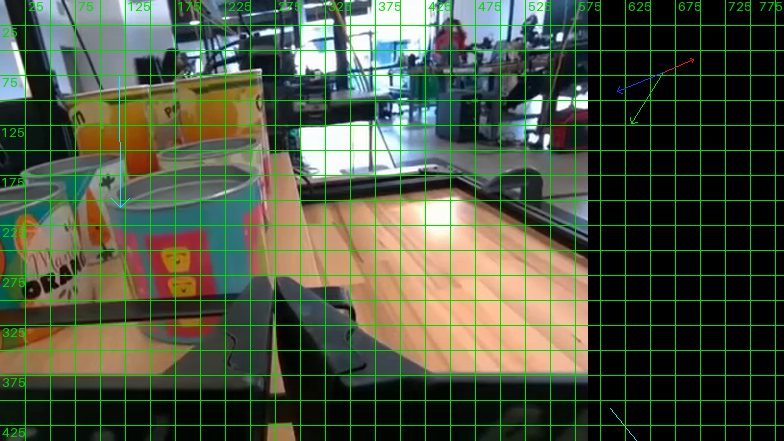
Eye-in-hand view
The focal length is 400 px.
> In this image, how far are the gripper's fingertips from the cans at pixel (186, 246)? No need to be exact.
roughly 2 inches
